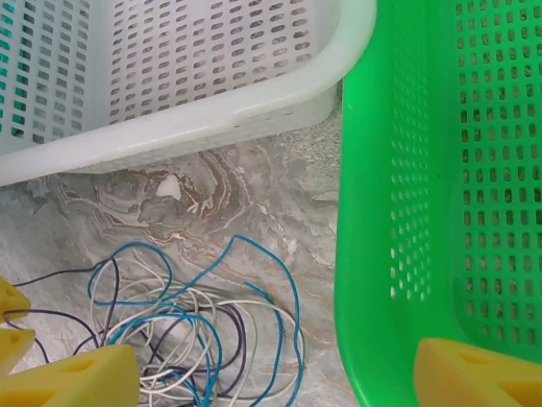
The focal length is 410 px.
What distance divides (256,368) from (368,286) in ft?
0.43

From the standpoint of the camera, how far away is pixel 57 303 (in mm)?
309

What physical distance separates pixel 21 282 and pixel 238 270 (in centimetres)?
19.5

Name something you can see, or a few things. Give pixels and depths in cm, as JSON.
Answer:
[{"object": "green basket", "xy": [385, 269], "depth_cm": 14.2}, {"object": "white basket", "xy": [197, 123], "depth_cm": 17.0}]

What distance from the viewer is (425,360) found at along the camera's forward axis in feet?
0.29

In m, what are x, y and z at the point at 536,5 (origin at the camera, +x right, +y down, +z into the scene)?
(0.150, -0.111, 0.228)

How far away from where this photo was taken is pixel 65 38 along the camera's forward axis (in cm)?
33.1

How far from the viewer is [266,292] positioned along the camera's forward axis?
252mm

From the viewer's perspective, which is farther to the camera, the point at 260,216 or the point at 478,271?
the point at 260,216

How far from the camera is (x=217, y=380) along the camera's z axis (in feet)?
0.82

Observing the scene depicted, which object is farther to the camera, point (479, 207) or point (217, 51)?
point (217, 51)

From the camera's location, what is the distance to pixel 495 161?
0.22 m

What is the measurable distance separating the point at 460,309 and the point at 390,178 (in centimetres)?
9.8

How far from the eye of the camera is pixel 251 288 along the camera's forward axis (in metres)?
0.26

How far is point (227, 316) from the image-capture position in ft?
0.84

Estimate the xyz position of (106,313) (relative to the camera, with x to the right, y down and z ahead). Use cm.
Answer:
(-11.8, 7.9, 29.1)

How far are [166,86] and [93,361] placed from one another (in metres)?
0.27
